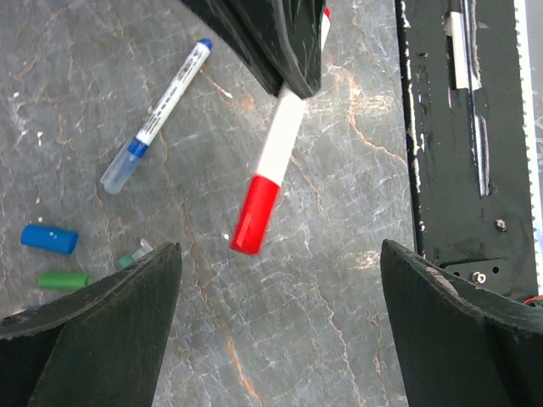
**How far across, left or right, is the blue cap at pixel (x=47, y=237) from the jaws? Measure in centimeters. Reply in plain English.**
To be in line with the blue cap at pixel (x=47, y=237), the fingertips should slide 15.9 centimeters to the left.

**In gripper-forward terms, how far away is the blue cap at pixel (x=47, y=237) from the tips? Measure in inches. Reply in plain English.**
Looking down the gripper's axis, the fingertips are behind the blue cap at pixel (x=47, y=237) by 2.4 inches.

